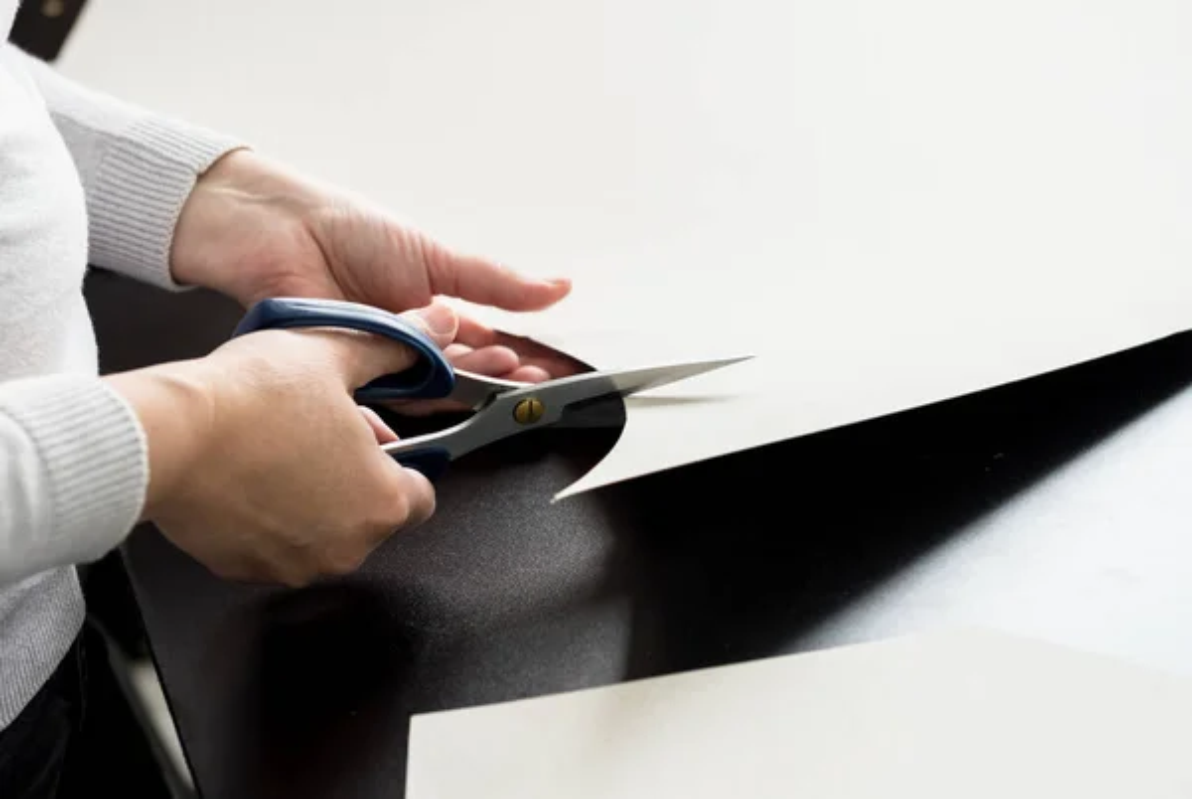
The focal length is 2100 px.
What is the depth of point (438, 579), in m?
0.812
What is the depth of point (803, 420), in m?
0.805
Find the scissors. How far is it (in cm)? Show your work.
Pixel: (459, 386)
Edges: (233, 334), (745, 358)
Size in pixels = sqrt((745 - 233)^2 + (358 - 334)^2) = 513 px
True size: about 20.5 cm
Depth = focal length * true size / size in pixels = 2100 * 20.5 / 513 = 83.9 cm
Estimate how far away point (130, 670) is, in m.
1.063
